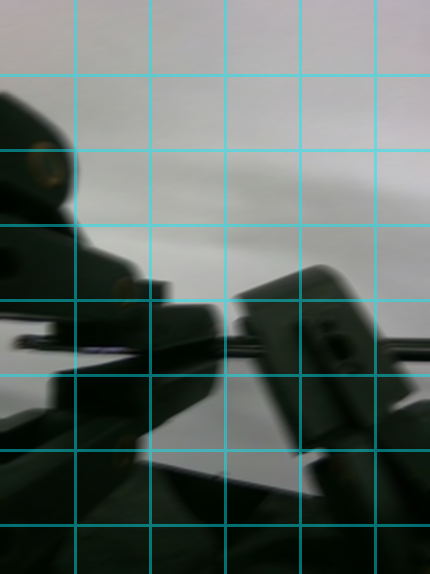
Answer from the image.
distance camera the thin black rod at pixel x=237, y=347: 0.094 m
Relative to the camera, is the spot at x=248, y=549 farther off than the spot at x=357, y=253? yes
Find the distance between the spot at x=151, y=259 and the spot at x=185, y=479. 0.154 m
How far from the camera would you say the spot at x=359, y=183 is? 0.174 m
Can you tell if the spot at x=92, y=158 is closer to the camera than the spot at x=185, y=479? yes
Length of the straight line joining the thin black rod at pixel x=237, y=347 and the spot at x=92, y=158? 0.134 m
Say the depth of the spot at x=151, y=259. 0.184 m
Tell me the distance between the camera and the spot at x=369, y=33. 0.172 m
